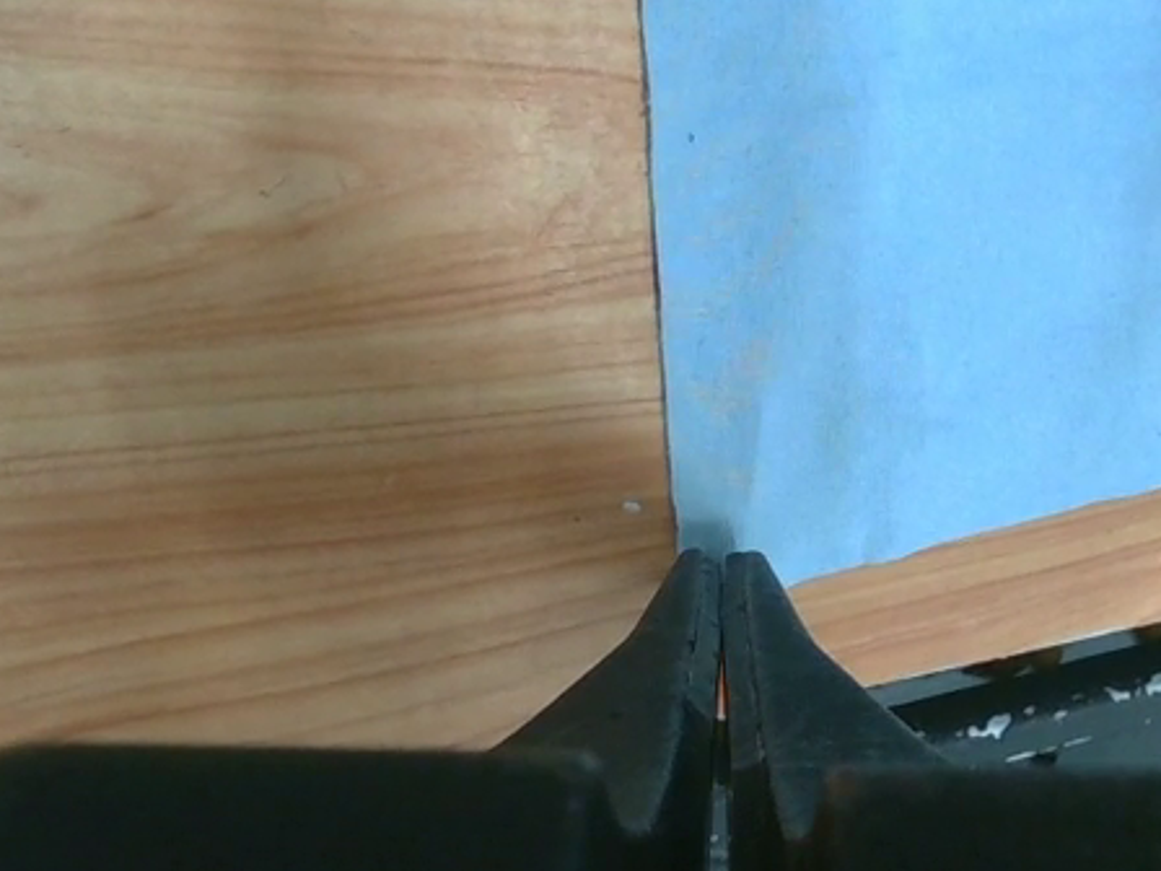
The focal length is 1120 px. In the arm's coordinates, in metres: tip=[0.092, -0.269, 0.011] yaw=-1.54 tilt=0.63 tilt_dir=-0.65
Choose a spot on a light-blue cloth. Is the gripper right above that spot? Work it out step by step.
Light-blue cloth: at (1071, 45)
Spot straight below the gripper: (708, 554)
Gap right in the picture ≈ 0.049 m
Gap up in the picture ≈ 0.066 m
Picture right, in the arm's axes = (cos(yaw), sin(yaw)) = (cos(-1.54), sin(-1.54)) = (0.031, -1.000)
Picture up, in the arm's axes = (-sin(yaw), cos(yaw)) = (1.000, 0.031)
Move = gap right × picture right + gap up × picture up = 0.049 × (0.031, -1.000) + 0.066 × (1.000, 0.031) = (0.068, -0.047) m
Target = tip + move = (0.092, -0.269) + (0.068, -0.047) = (0.160, -0.316) m
Length of the move = √(0.068² + (-0.047)²) = 0.083 m
Lined up (within 0.02 m)? 0.083 ≥ 0.02, so no
